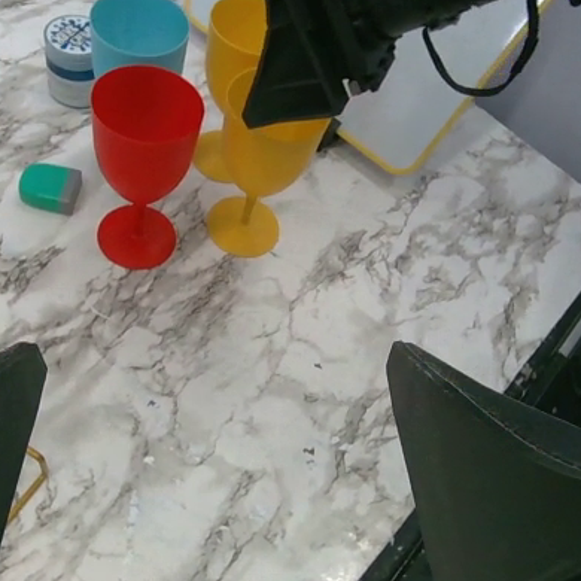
Which vertical direction in the frame gets the small round tin near x=69, y=39 over to the teal eraser?
down
Is the teal eraser over 3 in across? (Y/N)
N
Does the teal eraser have to move left or right to be centred horizontally in the picture?
right
